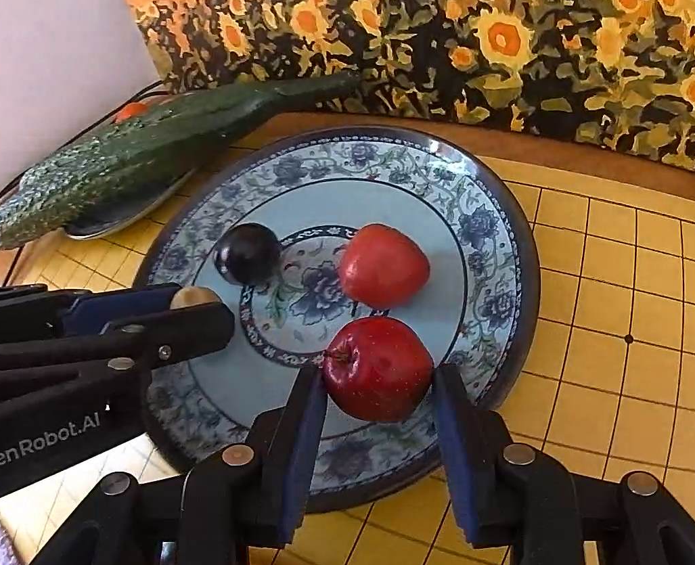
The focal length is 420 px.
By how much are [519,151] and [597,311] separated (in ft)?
0.33

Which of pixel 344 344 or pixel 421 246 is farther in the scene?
pixel 421 246

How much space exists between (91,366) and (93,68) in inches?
14.85

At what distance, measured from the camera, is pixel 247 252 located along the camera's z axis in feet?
0.53

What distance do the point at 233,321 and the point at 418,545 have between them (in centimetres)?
10.5

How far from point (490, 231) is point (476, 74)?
92mm

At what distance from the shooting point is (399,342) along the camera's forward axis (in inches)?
4.33

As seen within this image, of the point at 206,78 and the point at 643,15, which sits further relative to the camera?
the point at 206,78

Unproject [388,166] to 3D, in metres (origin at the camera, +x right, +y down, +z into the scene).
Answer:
(0.019, -0.055, 0.192)

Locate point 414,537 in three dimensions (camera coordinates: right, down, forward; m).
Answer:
(0.020, 0.083, 0.115)

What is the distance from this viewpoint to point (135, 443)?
0.521 feet

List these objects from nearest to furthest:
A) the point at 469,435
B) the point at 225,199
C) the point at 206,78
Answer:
the point at 469,435 < the point at 225,199 < the point at 206,78

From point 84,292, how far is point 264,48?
7.21 inches

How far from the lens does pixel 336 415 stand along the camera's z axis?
0.455ft

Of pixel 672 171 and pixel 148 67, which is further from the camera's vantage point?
pixel 148 67

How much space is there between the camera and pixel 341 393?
0.354ft

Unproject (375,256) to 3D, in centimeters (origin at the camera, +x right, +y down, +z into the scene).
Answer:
(1.0, -0.9, 14.1)

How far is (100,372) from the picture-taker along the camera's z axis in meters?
0.08

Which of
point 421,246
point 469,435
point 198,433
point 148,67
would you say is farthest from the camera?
point 148,67

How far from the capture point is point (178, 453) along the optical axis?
133 mm

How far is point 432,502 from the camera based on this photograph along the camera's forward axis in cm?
12.0

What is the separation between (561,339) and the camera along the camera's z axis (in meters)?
0.14

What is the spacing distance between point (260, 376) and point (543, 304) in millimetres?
111
